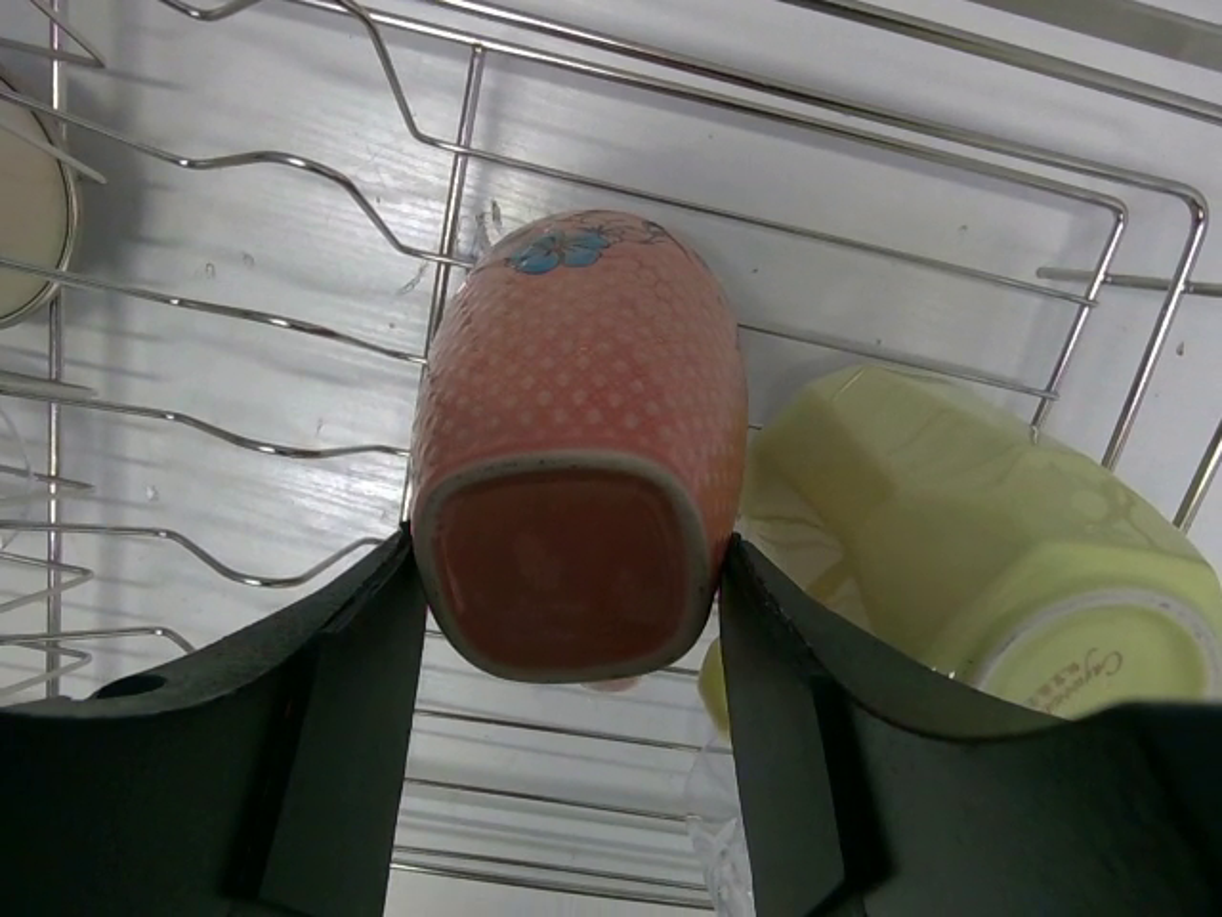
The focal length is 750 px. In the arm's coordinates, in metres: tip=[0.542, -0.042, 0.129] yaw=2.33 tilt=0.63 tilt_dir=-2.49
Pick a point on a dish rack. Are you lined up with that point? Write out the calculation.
Dish rack: at (472, 90)
Going straight down, the gripper lands at: (578, 552)
Error right in the image ≈ -0.029 m
Error up in the image ≈ 0.106 m
Image right, in the arm's axes = (cos(yaw), sin(yaw)) = (cos(2.33), sin(2.33)) = (-0.688, 0.725)
Image up, in the arm's axes = (-sin(yaw), cos(yaw)) = (-0.725, -0.688)
Move = error right × image right + error up × image up = -0.029 × (-0.688, 0.725) + 0.106 × (-0.725, -0.688) = (-0.057, -0.094) m
New position = tip + move = (0.542, -0.042) + (-0.057, -0.094) = (0.485, -0.136) m
Distance to move = √((-0.057)² + (-0.094)²) = 0.110 m
Lined up (within 0.02 m)? 0.110 ≥ 0.02, so no
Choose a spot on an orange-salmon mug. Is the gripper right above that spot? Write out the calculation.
Orange-salmon mug: at (579, 438)
Going straight down, the gripper lands at: (578, 552)
Error right in the image ≈ -0.001 m
Error up in the image ≈ 0.028 m
Image right, in the arm's axes = (cos(yaw), sin(yaw)) = (cos(2.33), sin(2.33)) = (-0.688, 0.725)
Image up, in the arm's axes = (-sin(yaw), cos(yaw)) = (-0.725, -0.688)
Move = error right × image right + error up × image up = -0.001 × (-0.688, 0.725) + 0.028 × (-0.725, -0.688) = (-0.020, -0.020) m
New position = tip + move = (0.542, -0.042) + (-0.020, -0.020) = (0.522, -0.062) m
Distance to move = √((-0.020)² + (-0.020)²) = 0.028 m
Lined up (within 0.02 m)? 0.028 ≥ 0.02, so no
